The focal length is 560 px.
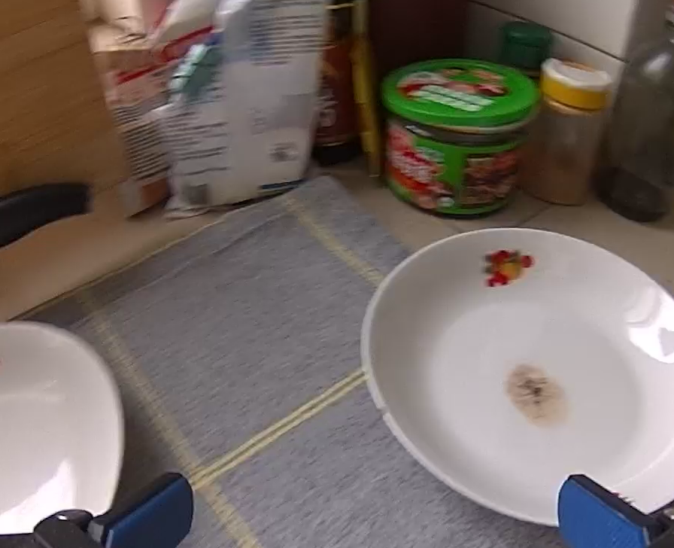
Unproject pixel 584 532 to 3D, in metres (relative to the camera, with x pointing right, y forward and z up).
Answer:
(0.057, 0.110, -0.059)

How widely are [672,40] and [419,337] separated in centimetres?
26.1

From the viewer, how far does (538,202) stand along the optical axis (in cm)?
39.3

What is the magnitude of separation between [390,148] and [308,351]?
6.42 inches

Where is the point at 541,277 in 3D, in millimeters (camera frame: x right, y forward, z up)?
(118, 312, 0)

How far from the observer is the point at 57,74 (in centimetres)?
29.5

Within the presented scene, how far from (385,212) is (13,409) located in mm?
268

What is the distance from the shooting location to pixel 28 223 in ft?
0.956

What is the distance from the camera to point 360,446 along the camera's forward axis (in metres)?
0.253

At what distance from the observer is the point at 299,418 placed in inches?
10.48

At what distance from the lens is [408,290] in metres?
0.289

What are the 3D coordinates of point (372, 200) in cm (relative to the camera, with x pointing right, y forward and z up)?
(2.5, 39.5, 5.2)

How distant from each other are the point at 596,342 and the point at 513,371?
0.055 m

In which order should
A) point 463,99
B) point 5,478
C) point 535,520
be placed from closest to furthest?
point 535,520 < point 5,478 < point 463,99

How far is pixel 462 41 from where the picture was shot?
43.9 centimetres

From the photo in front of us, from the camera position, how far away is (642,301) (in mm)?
283

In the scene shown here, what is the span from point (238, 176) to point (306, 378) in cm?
15.8

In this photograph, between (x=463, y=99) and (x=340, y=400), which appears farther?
(x=463, y=99)

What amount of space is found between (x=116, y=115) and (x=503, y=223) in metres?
0.277

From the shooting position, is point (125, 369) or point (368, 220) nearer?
point (125, 369)

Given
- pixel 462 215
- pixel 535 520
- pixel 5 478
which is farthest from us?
pixel 462 215

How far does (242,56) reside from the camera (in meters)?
0.340

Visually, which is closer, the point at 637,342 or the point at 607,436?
the point at 607,436
